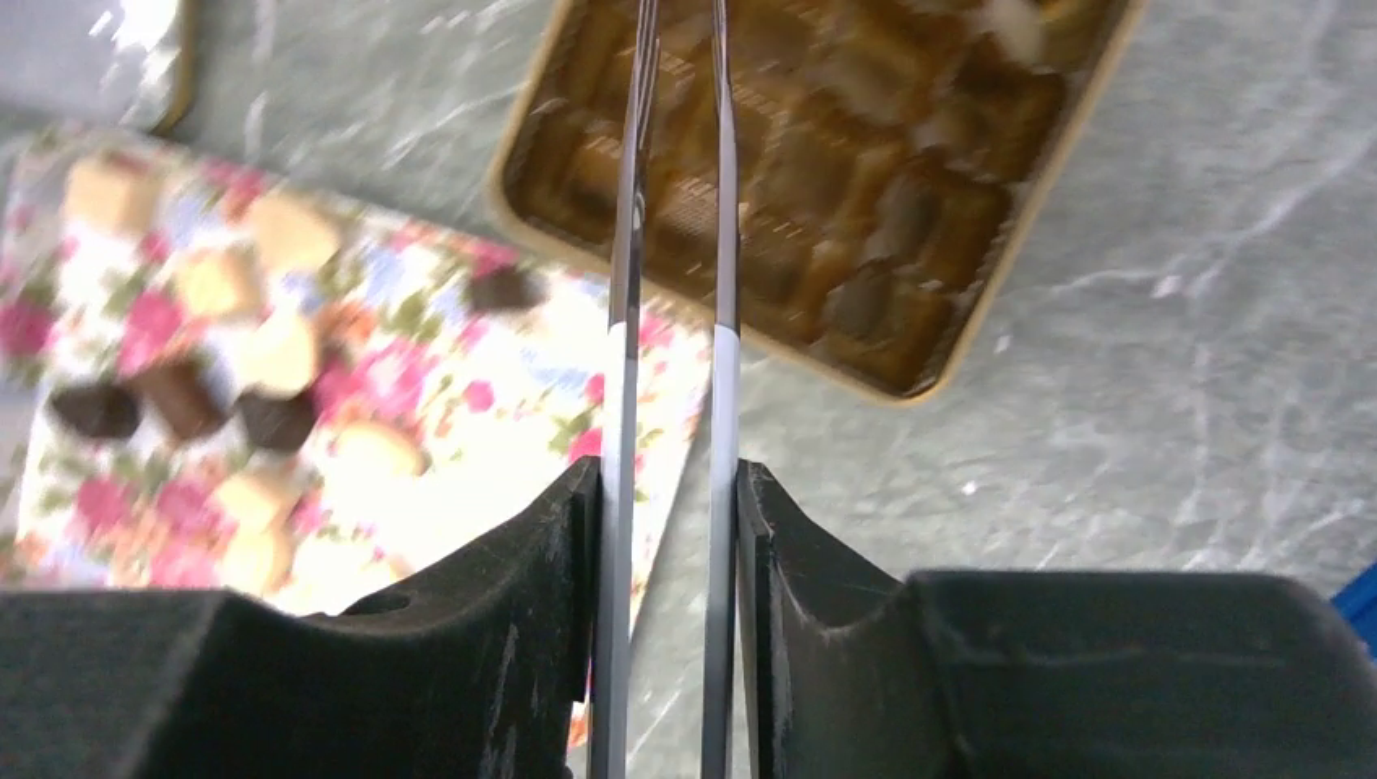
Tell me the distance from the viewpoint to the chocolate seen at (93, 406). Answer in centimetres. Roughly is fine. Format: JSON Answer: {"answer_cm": 31}
